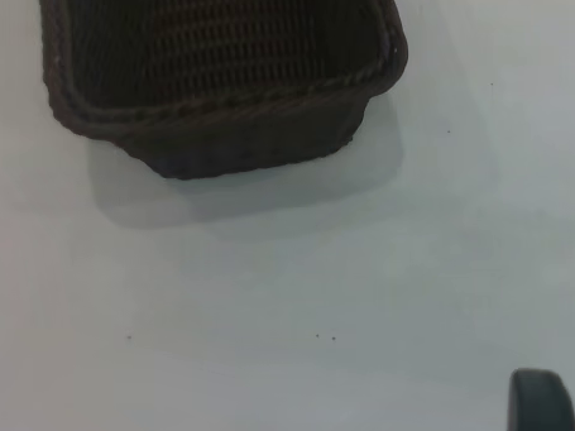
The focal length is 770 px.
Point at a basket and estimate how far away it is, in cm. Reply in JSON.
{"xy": [215, 49], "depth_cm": 55.5}
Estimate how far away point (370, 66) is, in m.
0.434
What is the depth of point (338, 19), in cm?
51.8
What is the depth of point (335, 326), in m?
0.465
